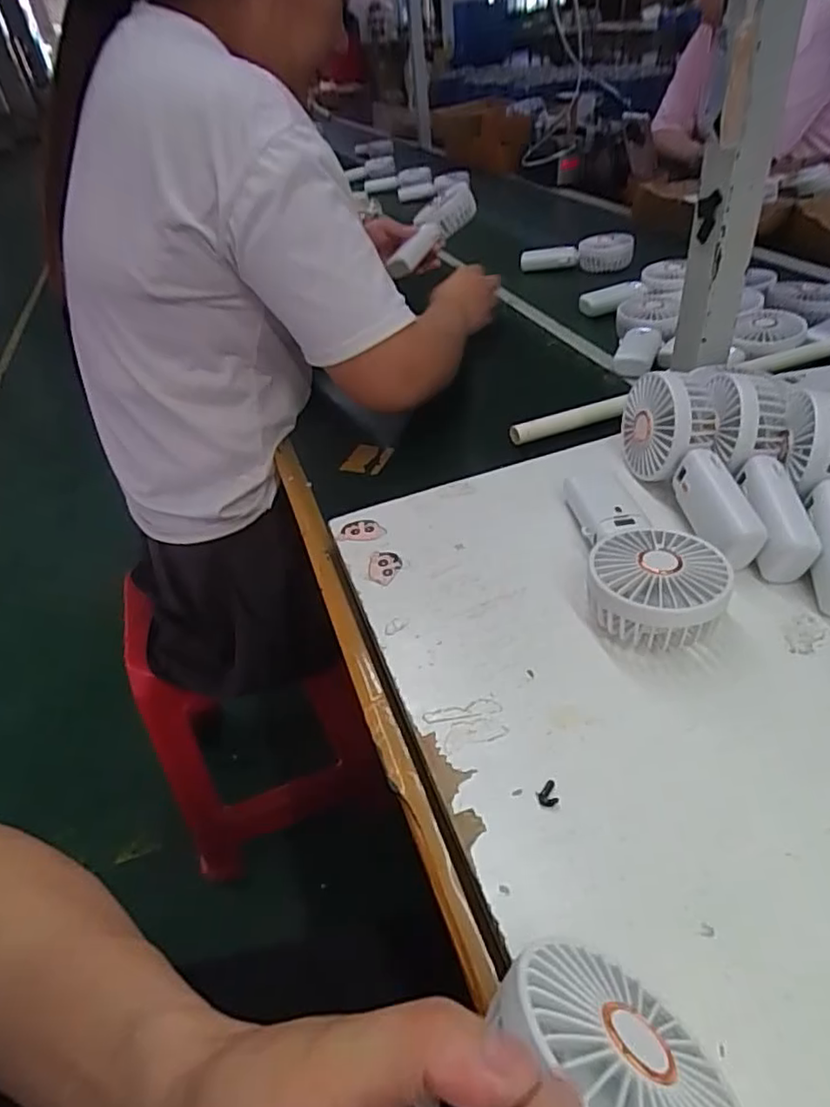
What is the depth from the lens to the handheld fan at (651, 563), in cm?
44.9
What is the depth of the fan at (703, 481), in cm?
48.3
